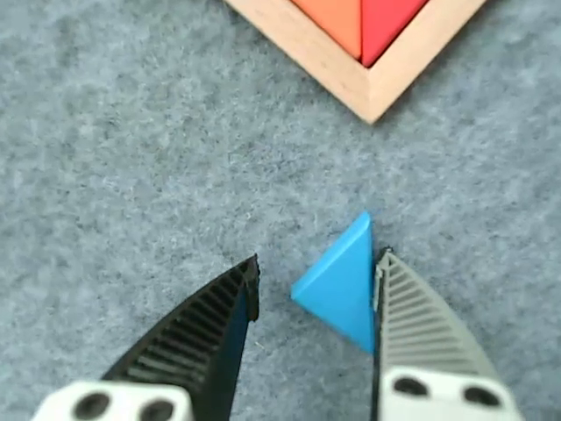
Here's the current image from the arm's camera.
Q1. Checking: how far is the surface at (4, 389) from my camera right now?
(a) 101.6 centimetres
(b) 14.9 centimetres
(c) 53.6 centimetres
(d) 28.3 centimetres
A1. (b)

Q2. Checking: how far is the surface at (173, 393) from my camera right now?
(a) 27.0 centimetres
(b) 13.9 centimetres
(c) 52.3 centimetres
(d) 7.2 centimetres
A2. (d)

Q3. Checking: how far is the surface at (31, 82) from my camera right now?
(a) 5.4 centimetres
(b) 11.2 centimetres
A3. (b)

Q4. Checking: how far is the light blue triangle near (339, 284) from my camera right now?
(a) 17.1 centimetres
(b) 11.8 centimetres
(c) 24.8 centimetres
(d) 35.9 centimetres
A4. (b)

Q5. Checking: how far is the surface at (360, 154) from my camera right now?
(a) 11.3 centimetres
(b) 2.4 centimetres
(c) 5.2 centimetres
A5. (a)

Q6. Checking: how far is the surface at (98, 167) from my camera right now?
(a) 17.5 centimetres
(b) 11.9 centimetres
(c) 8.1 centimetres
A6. (b)

